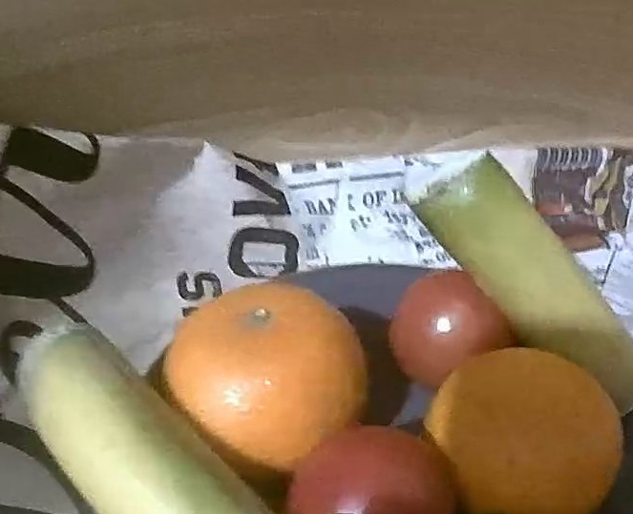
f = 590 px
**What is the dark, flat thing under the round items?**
A dark dish or plate

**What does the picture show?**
Orange and red round fruits and two pale green, stalk-like pieces are gathered around a dark dish on a printed surface, with a wooden surface behind.

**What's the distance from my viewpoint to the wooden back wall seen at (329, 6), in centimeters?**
~29.0 cm.

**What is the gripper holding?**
No gripper can be seen holding anything in this view.

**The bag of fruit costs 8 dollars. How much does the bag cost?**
The bag costs 8 dollars.

